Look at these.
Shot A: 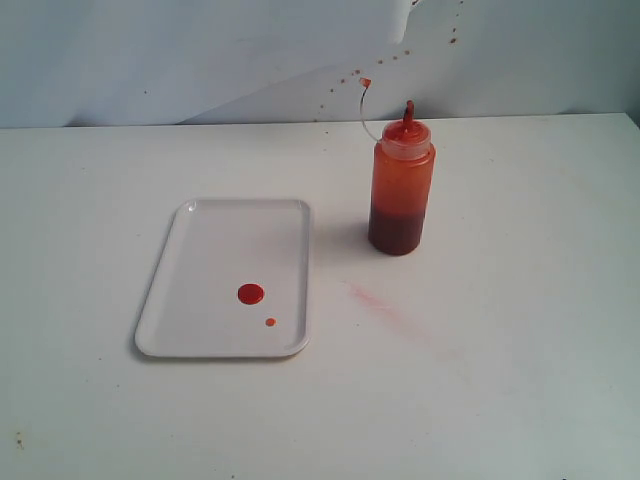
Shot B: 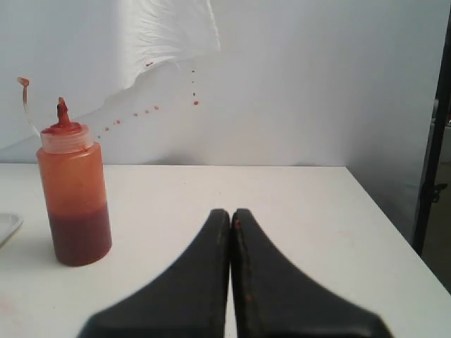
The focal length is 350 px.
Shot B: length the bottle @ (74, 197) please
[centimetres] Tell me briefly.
20.8 centimeters, roughly.

